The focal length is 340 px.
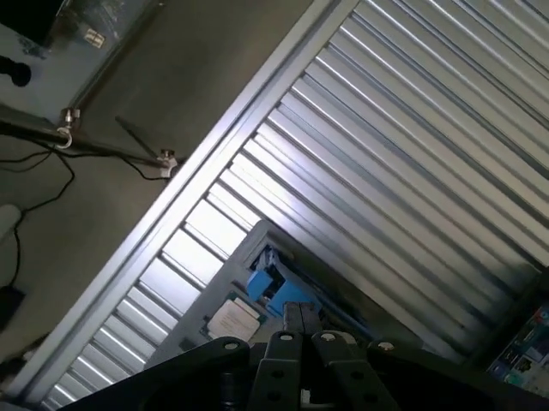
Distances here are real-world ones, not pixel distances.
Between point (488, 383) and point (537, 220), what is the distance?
347mm

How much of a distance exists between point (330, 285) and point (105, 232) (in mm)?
1063

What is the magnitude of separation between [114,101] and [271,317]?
1.120m

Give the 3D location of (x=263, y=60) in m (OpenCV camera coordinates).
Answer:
(-0.035, -0.513, 1.155)

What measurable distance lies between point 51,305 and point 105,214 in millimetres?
379

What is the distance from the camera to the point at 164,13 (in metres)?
1.168

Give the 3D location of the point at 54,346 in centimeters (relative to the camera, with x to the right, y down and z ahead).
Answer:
(-23.2, 14.5, 35.2)

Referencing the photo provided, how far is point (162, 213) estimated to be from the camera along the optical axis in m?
0.353

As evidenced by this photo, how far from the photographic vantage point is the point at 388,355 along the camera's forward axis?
3.85 inches

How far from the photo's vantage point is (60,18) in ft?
3.288

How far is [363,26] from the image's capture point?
0.349m

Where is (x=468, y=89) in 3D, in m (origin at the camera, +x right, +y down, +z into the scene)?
(0.202, -0.125, 0.347)

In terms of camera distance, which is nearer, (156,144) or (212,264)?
(212,264)

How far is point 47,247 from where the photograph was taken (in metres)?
1.188

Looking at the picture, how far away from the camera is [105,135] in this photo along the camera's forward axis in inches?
46.39

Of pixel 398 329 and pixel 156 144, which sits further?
pixel 156 144

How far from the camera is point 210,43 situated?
1.162 meters

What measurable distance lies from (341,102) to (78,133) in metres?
0.338

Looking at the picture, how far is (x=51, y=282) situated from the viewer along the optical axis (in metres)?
1.189

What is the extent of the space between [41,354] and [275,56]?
1.307 feet

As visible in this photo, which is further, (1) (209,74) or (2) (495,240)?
(1) (209,74)
